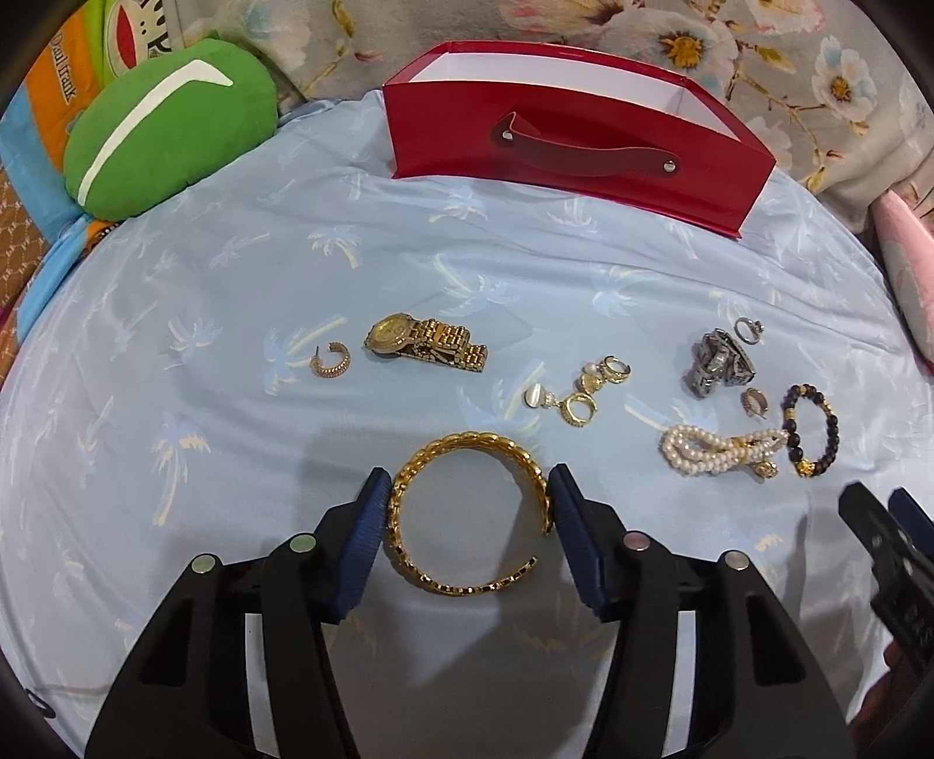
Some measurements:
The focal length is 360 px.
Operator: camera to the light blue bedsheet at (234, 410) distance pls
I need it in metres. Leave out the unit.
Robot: 0.140
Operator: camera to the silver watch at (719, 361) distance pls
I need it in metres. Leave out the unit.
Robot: 0.142
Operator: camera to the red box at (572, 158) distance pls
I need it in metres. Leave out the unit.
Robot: 0.204
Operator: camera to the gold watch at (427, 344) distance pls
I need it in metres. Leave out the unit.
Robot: 0.151
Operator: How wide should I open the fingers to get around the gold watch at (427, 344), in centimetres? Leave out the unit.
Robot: 1.9
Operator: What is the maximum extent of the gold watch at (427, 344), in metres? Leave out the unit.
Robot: 0.055
